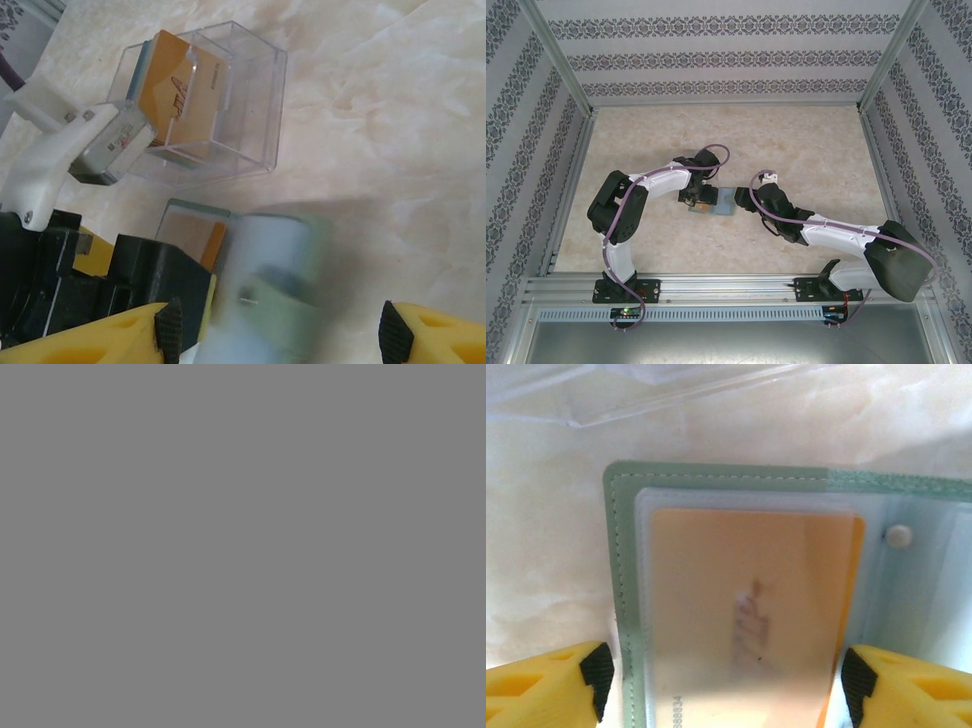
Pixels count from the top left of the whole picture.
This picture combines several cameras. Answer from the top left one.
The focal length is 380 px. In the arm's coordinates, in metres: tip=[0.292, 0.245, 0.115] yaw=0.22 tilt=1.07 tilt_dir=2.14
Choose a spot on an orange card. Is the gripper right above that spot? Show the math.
Orange card: at (197, 238)
Spot straight below the gripper: (404, 353)
Gap right in the image ≈ -0.114 m
Gap up in the image ≈ 0.073 m
Image right, in the arm's axes = (cos(yaw), sin(yaw)) = (cos(0.22), sin(0.22)) = (0.976, 0.218)
Image up, in the arm's axes = (-sin(yaw), cos(yaw)) = (-0.218, 0.976)
Move = gap right × image right + gap up × image up = -0.114 × (0.976, 0.218) + 0.073 × (-0.218, 0.976) = (-0.127, 0.046) m
Goal = tip + move = (0.292, 0.245) + (-0.127, 0.046) = (0.165, 0.291) m
Distance to move = √((-0.127)² + 0.046²) = 0.135 m
Lined up (within 0.02 m)? 0.135 ≥ 0.02, so no
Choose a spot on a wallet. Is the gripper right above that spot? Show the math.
Wallet: at (277, 329)
Spot straight below the gripper: (404, 353)
Gap right in the image ≈ -0.051 m
Gap up in the image ≈ 0.011 m
Image right, in the arm's axes = (cos(yaw), sin(yaw)) = (cos(0.22), sin(0.22)) = (0.976, 0.218)
Image up, in the arm's axes = (-sin(yaw), cos(yaw)) = (-0.218, 0.976)
Move = gap right × image right + gap up × image up = -0.051 × (0.976, 0.218) + 0.011 × (-0.218, 0.976) = (-0.052, 0.000) m
Goal = tip + move = (0.292, 0.245) + (-0.052, 0.000) = (0.240, 0.245) m
Distance to move = √((-0.052)² + 0.000²) = 0.052 m
Lined up (within 0.02 m)? 0.052 ≥ 0.02, so no
